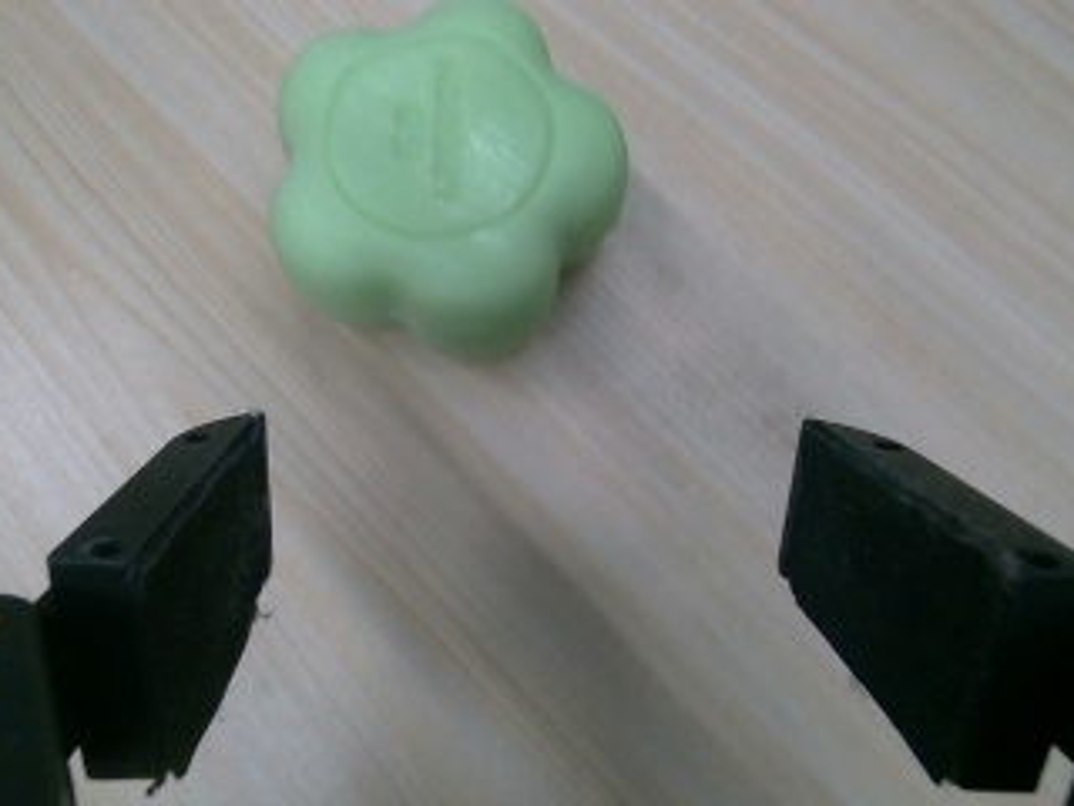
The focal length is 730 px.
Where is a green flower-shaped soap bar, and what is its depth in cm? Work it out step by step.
Pixel: (454, 183)
Endpoints: (294, 162), (622, 189)
Apparent size = √((622 - 294)² + (189 - 162)²) = 329 px
Real size ≈ 5.7 cm
Distance = focal length × real size / apparent size = 730 × 5.7 / 329 = 12.6 cm
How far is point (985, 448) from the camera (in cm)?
14.9
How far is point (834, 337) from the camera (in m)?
0.153
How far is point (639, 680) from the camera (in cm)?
14.2
